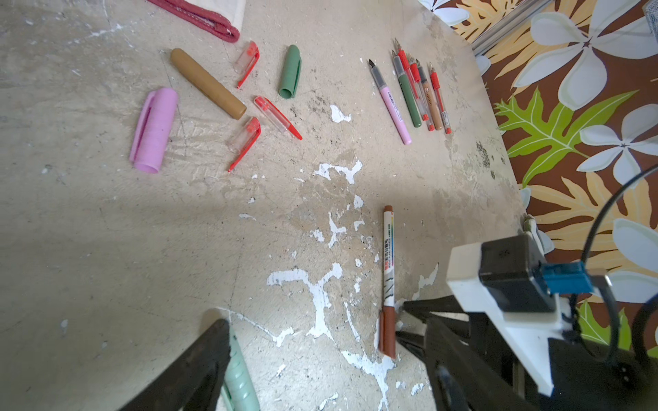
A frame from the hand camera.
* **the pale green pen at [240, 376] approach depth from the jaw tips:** 2 cm
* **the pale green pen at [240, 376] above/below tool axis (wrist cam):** 6 cm down
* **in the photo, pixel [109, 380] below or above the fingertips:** Below
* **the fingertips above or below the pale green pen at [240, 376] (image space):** Above
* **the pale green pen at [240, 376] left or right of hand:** Left
